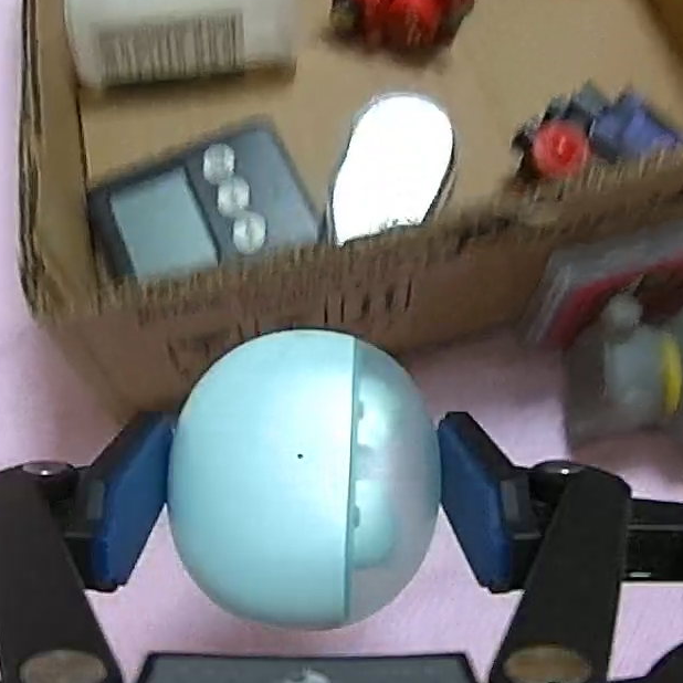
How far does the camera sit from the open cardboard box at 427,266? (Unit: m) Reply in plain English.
The open cardboard box at 427,266 has a depth from the camera of 0.215 m.
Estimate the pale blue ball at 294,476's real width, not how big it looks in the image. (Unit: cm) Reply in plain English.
A grasp on the pale blue ball at 294,476 requires a jaw opening of about 4.7 cm.
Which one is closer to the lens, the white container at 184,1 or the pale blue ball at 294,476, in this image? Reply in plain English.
The nearer to the camera, of the white container at 184,1 and the pale blue ball at 294,476, is the pale blue ball.
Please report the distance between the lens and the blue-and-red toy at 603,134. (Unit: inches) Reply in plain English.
The blue-and-red toy at 603,134 has a depth from the camera of 10.1 in.
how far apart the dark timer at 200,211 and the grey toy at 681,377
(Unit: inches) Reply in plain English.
The Euclidean distance from the dark timer at 200,211 to the grey toy at 681,377 measures 6.3 in.
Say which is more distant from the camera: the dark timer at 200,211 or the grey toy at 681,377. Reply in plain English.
In this photo, of the dark timer at 200,211 and the grey toy at 681,377, the more distant one is the dark timer.
